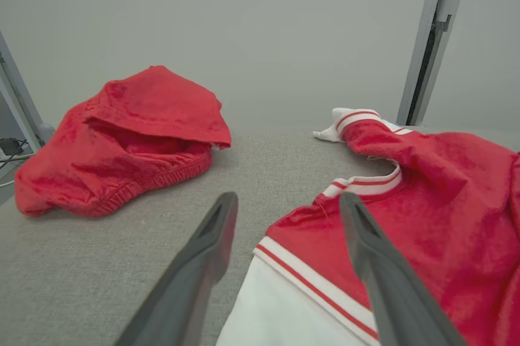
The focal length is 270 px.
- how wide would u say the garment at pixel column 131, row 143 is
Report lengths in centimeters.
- 9.4 centimeters.
